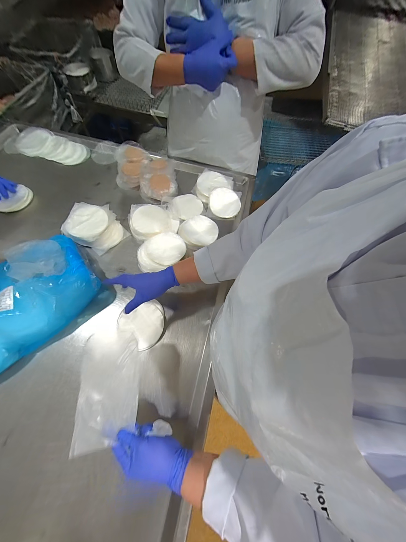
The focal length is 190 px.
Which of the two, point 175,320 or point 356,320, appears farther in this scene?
point 175,320

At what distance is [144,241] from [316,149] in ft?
4.086

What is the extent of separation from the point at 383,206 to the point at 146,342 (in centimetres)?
53.8

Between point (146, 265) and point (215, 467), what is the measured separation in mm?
491

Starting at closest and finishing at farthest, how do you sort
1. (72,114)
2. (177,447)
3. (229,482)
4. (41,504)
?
(229,482), (177,447), (41,504), (72,114)

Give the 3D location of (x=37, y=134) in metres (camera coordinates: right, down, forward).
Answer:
(-0.729, -0.602, 0.819)

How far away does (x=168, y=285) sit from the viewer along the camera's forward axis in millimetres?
431

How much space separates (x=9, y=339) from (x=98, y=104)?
132.2 cm

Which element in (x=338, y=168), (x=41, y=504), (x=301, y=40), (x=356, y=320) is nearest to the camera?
(x=356, y=320)

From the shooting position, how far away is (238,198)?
748 mm

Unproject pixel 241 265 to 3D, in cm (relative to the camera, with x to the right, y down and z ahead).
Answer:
(8.2, -1.2, 39.3)

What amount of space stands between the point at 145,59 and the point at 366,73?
0.967 meters

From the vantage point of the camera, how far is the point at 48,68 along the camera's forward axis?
1.093 meters

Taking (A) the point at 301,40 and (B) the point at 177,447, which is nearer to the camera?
(B) the point at 177,447

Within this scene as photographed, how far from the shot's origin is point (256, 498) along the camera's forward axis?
25.7 cm

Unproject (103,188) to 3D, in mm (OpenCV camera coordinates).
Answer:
(-398, -332, 745)

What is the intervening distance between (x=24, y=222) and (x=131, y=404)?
713mm

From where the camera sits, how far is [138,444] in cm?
32.9

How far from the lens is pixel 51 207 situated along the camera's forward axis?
0.692 m

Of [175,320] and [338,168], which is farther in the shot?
[175,320]

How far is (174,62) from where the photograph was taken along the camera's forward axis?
532mm

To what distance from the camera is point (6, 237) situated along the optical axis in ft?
2.060

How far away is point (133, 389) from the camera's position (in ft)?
1.189
